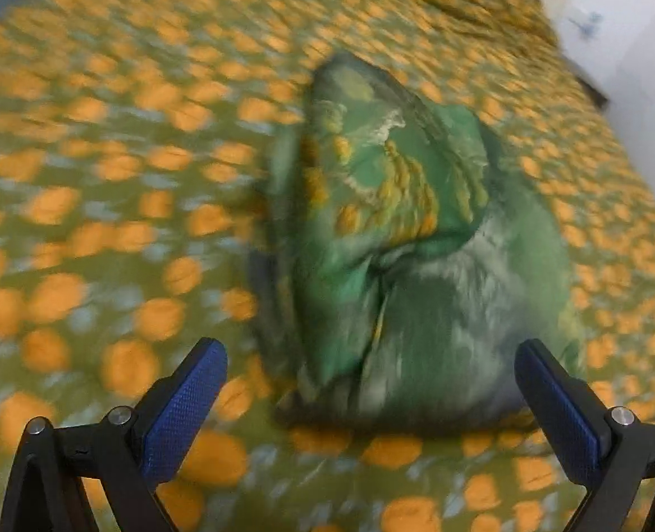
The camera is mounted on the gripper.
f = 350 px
> Of the two, the surface at column 137, row 198 and the cloth at pixel column 404, row 241, which one is farther back?
surface at column 137, row 198
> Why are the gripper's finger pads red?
They're not red; they're blue.
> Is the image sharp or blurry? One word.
Blurry
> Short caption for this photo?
Gripper approaching bundled green fabric
> the depth at the surface at column 157, row 427, in mm? A rough figure will do. Just the number.
70
> distance from camera to the cover at pixel column 90, row 207, in mm? A rough figure will do. Just the number.
264
